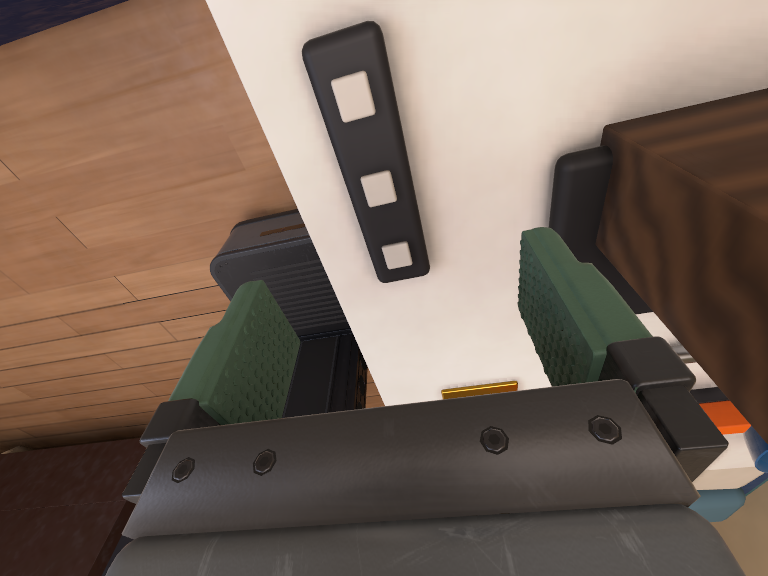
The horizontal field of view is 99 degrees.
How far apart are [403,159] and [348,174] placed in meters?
0.037

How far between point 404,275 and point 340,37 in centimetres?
15.9

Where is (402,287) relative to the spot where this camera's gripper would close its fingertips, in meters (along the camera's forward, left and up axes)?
(0.164, -0.012, 0.003)

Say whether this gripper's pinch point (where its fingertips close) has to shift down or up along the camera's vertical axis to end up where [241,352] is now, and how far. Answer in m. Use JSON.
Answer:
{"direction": "down", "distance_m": 0.018}

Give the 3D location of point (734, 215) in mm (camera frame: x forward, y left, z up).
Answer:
(131, -138, 29)

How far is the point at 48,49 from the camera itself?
0.805 m

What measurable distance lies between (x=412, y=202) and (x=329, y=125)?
7.2cm

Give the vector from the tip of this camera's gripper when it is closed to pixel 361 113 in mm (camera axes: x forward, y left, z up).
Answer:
(56, 17, 101)

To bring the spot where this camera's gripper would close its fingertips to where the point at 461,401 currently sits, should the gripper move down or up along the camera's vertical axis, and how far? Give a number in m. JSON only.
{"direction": "down", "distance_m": 0.020}

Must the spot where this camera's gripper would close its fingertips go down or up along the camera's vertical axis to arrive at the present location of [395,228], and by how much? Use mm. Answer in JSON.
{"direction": "up", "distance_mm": 45}

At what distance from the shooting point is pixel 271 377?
0.121m

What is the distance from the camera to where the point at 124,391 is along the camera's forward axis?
1794mm

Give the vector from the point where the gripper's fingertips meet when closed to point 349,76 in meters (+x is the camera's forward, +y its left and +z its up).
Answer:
(0.045, 0.023, 0.115)

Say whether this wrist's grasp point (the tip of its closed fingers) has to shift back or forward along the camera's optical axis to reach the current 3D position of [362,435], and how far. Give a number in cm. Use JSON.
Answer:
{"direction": "back", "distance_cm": 6.8}

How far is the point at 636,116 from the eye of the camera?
20.4cm

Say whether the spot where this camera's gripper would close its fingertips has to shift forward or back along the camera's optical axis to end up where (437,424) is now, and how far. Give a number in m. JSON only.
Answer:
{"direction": "back", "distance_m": 0.070}

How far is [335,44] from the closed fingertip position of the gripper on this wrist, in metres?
0.136

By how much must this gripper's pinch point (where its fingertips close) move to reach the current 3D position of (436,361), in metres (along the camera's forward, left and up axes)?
(0.235, -0.054, -0.079)

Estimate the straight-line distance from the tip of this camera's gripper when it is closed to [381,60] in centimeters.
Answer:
13.0

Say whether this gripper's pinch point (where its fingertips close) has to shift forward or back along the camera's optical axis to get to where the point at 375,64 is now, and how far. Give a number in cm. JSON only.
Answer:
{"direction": "forward", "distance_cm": 4.4}
